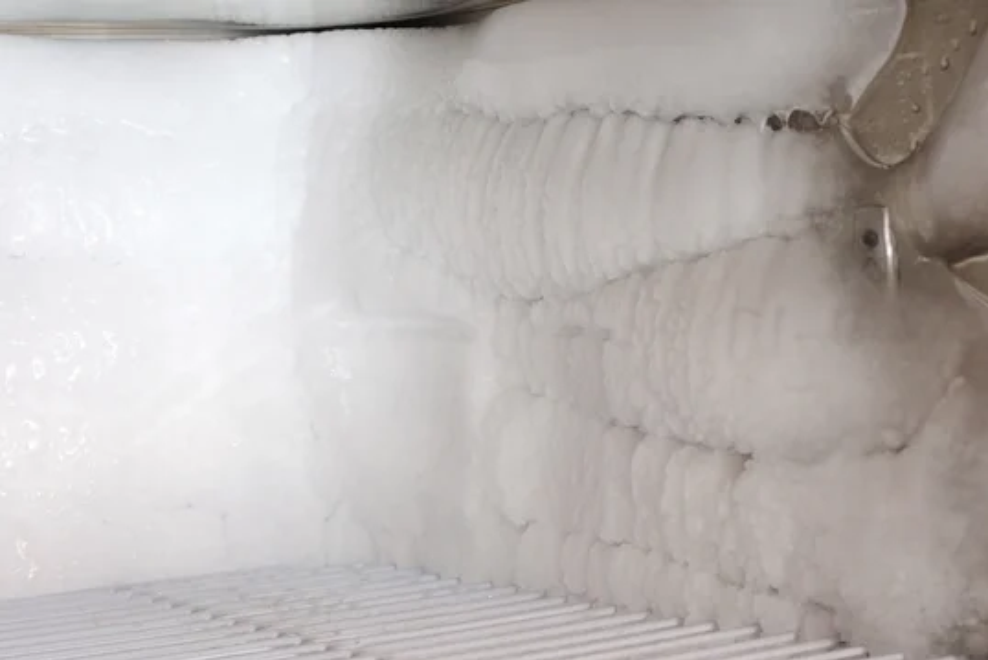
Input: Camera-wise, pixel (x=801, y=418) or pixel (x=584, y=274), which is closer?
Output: pixel (x=801, y=418)
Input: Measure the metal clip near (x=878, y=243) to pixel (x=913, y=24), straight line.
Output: 3.2 in
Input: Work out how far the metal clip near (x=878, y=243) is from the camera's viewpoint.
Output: 31.5 in
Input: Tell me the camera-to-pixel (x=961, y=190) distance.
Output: 30.2 in
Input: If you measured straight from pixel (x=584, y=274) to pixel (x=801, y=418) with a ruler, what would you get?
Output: 6.7 in
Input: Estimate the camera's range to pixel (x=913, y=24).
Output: 31.2 in
